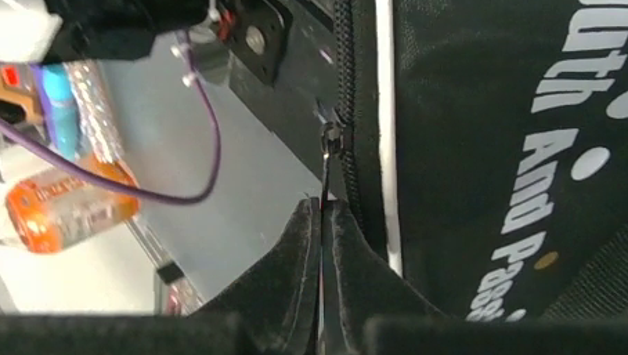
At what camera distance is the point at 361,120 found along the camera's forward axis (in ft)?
0.43

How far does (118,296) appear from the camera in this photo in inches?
92.40

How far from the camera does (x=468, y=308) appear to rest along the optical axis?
181 millimetres

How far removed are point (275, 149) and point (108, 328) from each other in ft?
1.54

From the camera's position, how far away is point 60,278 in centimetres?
233.0

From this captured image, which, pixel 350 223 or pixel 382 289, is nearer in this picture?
pixel 382 289

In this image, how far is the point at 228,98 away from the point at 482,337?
50.9 centimetres

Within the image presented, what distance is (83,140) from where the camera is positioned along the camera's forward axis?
91.4 cm

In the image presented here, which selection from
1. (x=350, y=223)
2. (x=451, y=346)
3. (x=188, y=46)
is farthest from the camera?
(x=188, y=46)

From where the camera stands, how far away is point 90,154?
0.82m

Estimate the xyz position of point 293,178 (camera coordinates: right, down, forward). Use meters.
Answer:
(-0.016, 0.001, 0.496)

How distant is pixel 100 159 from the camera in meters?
0.80

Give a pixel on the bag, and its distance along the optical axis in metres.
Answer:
(573, 2), 0.136 metres

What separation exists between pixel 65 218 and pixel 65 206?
0.61 inches

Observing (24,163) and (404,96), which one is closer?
(404,96)

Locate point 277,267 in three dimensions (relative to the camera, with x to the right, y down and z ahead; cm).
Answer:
(-0.6, 1.4, 9.8)

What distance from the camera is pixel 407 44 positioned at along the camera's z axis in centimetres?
12.4

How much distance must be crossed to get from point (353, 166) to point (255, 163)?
1.342 ft
